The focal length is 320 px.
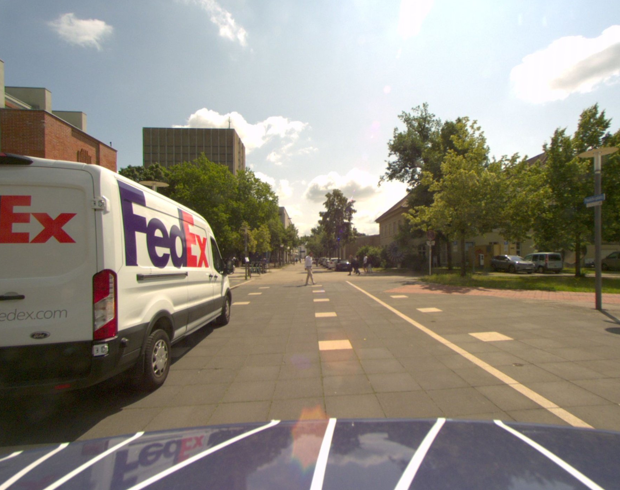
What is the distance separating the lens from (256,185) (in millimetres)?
63011

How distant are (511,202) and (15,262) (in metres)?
17.7

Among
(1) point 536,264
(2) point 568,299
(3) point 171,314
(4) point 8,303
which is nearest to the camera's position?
(4) point 8,303

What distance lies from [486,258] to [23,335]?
3808cm

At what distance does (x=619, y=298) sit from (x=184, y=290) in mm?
13093

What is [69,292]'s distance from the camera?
9.79ft

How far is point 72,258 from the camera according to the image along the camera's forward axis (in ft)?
9.90

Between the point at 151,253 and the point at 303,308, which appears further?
the point at 303,308

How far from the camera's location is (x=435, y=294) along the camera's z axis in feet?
39.3

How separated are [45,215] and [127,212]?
0.73 meters

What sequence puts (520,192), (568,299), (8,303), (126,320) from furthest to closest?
(520,192), (568,299), (126,320), (8,303)

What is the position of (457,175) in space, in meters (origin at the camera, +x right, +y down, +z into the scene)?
(7.14, -3.33, 15.08)

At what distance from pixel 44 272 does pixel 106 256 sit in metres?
0.46

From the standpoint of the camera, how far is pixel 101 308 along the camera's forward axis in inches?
120

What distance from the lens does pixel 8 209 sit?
303 centimetres

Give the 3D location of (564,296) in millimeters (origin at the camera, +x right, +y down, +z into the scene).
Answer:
(9107, 1816, 10705)

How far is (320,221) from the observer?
38.4 meters

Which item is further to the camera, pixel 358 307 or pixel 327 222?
pixel 327 222

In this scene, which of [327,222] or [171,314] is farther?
[327,222]

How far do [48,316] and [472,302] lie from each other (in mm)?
10481

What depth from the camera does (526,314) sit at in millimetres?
7758

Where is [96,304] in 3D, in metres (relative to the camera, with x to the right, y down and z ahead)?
(-1.94, 0.55, 3.10)

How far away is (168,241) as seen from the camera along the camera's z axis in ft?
15.2
